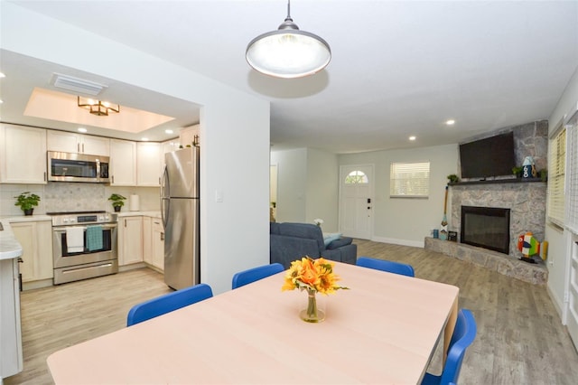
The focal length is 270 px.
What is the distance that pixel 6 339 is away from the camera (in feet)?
5.63

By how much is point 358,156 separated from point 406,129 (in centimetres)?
282

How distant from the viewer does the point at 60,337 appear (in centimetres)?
236

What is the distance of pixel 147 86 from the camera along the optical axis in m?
2.25

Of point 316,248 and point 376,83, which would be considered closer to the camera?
point 376,83

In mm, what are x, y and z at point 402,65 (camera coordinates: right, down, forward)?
(994, -1112, 2338)

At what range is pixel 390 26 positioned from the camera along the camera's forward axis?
5.87ft

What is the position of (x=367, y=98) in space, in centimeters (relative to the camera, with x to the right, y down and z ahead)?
(92, -110, 315)

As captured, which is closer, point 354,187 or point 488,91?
point 488,91

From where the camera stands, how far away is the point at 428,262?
16.1ft

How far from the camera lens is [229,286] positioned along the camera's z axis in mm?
2889

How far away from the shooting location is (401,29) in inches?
71.6

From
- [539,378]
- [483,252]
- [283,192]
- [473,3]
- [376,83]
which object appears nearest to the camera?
[473,3]

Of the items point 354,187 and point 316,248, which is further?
point 354,187

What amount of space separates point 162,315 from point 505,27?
8.74 feet

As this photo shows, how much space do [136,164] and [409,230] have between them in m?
6.06

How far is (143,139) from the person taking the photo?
4504 millimetres

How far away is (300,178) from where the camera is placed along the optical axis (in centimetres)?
669

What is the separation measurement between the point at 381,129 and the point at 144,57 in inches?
147

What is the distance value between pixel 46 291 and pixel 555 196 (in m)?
6.59

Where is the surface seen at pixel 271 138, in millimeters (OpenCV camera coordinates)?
(-365, -1115, 5531)

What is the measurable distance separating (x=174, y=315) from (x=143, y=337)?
0.58ft

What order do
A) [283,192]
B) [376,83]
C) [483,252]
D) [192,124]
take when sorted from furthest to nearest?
[283,192] → [483,252] → [192,124] → [376,83]
